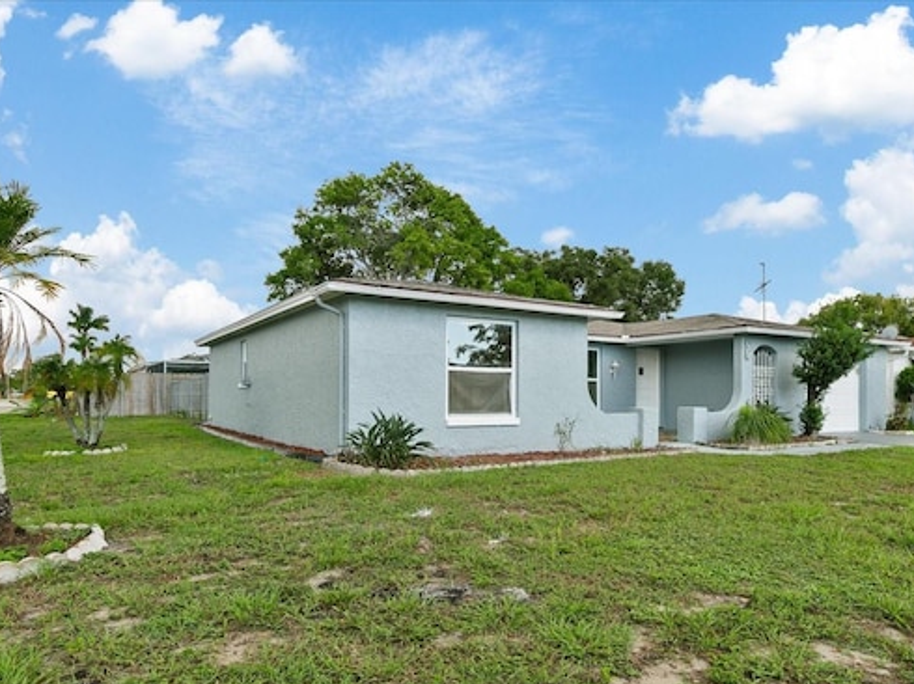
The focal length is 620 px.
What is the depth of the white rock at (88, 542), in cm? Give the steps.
Edge pixels: (69, 561), (102, 528)
Real size ≈ 34.1 cm
Size in pixels = √((102 − 69)² + (561 − 528)²) = 47 px
Depth = focal length × real size ÷ size in pixels = 620 × 34.1 ÷ 47 = 449.8 cm
